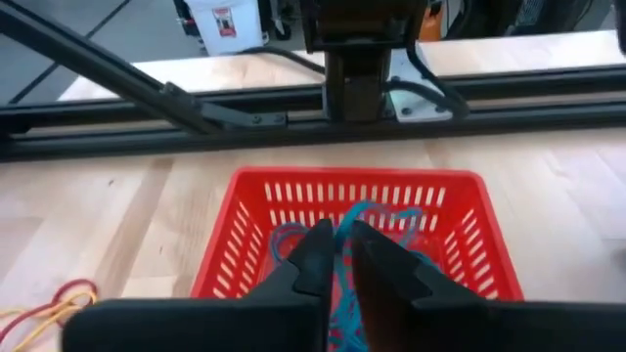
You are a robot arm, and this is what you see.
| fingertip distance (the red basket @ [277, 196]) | 119 mm |
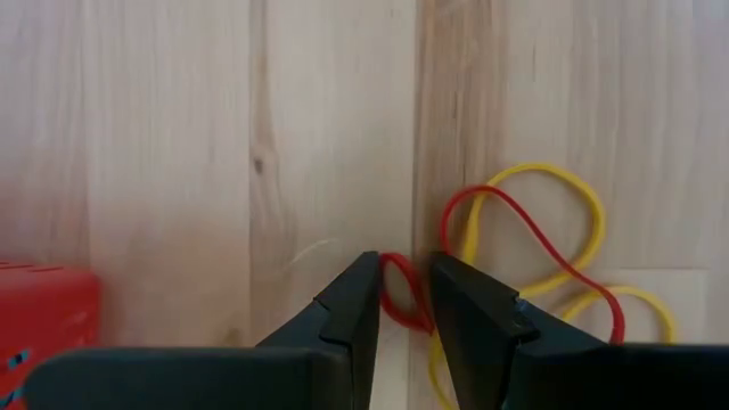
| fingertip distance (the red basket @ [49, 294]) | 89 mm |
